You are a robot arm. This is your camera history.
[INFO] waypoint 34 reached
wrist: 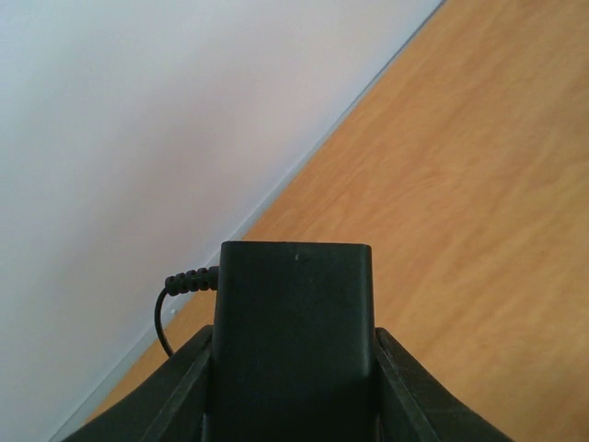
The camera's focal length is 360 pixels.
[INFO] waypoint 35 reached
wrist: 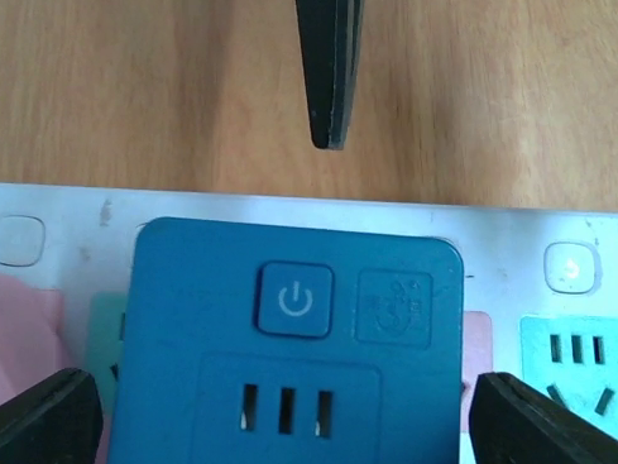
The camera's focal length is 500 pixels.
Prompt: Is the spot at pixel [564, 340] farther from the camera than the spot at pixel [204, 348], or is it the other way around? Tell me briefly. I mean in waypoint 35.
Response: The spot at pixel [564, 340], by depth.

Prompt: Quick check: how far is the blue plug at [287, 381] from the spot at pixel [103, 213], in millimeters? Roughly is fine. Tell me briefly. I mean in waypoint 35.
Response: About 92 millimeters, straight-line.

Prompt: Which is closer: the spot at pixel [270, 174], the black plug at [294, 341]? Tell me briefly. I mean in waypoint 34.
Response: Should be the black plug at [294, 341].

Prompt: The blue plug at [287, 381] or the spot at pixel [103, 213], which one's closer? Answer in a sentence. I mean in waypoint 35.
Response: That would be the blue plug at [287, 381].

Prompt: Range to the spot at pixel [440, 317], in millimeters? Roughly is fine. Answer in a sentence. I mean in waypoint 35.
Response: The camera is 87 millimeters from the spot at pixel [440, 317].

